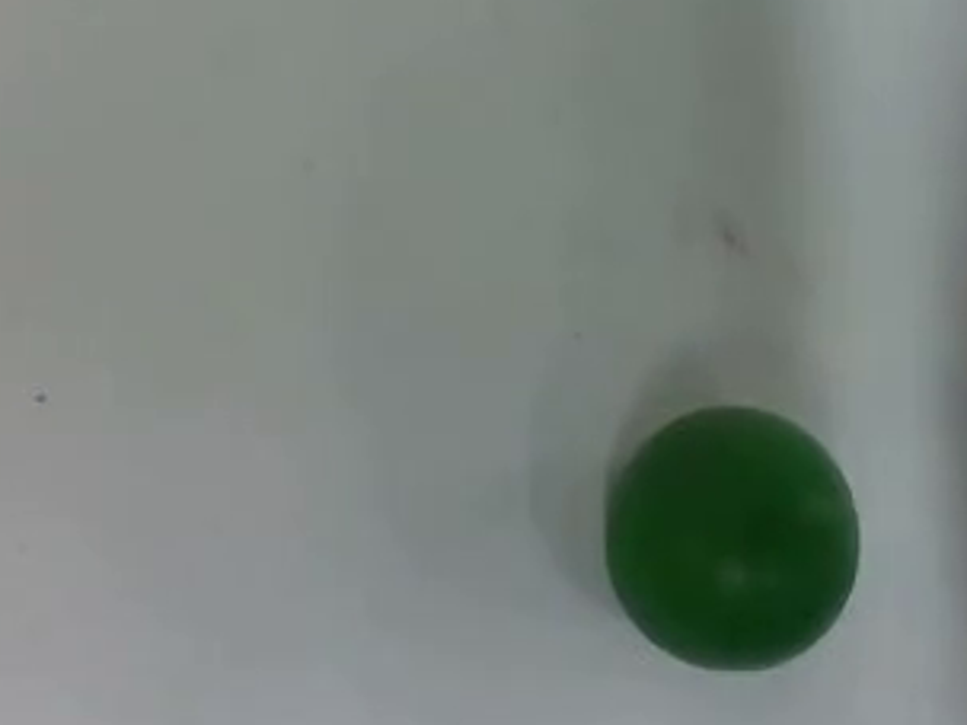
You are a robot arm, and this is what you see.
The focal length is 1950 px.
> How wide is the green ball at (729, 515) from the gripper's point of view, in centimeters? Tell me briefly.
The span of the green ball at (729, 515) from edge to edge is 4.2 centimeters.
